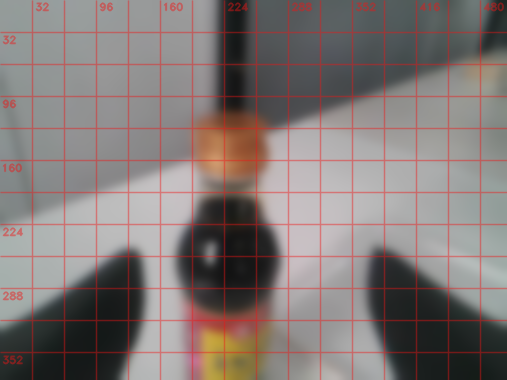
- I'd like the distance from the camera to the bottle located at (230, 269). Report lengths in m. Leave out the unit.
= 0.219
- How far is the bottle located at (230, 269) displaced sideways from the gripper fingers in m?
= left 0.014
